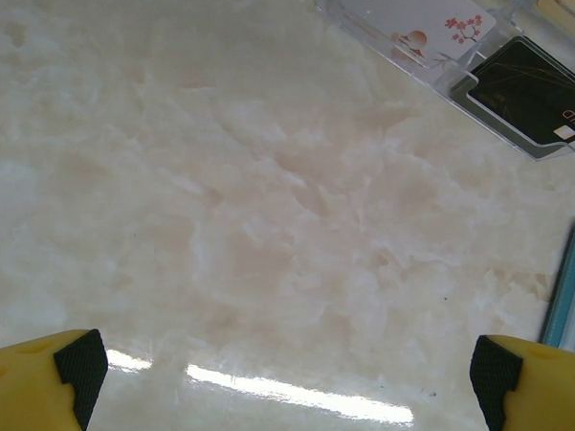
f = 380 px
Query: How far is the white flowered card at x=416, y=19 from me, looking through this camera?
Result: around 22.7cm
Query: How far off is the point at x=159, y=261 from whoever took this picture?
Result: around 23.6cm
Query: The white flowered card at x=416, y=19 to the black card at x=532, y=92, how far?
Result: around 8.8cm
Query: How far is the black card at x=532, y=92 from where the picture was taken?
Result: around 23.8cm
